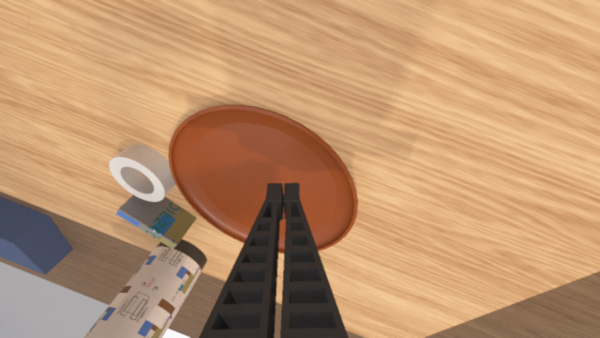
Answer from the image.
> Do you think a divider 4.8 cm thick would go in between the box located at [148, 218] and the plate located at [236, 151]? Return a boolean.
False
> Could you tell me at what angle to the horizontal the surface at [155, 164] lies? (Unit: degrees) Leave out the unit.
90
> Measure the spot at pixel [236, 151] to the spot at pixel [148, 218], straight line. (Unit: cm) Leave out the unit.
12.5
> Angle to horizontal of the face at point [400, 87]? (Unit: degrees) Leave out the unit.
0
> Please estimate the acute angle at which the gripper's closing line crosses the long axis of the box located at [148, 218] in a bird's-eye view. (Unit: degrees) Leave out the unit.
40
